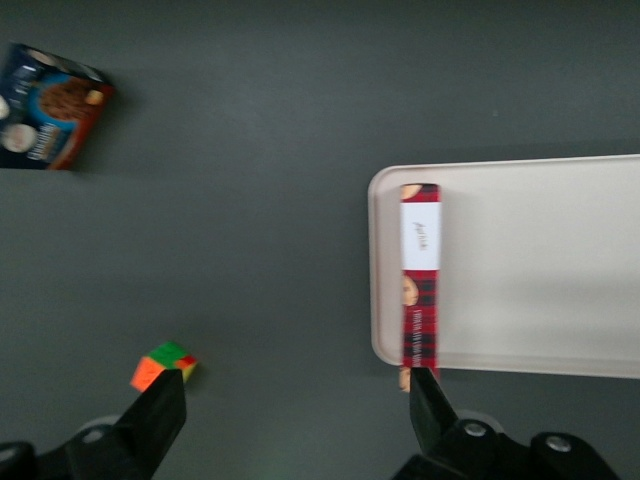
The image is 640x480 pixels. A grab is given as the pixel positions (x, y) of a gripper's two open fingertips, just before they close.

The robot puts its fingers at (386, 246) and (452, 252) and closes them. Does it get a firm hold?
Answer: Yes

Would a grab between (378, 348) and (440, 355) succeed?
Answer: No

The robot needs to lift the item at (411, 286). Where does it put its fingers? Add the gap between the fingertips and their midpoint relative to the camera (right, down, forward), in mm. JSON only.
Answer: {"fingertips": [[394, 270], [444, 271]], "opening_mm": 58, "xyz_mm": [112, 30, 451]}

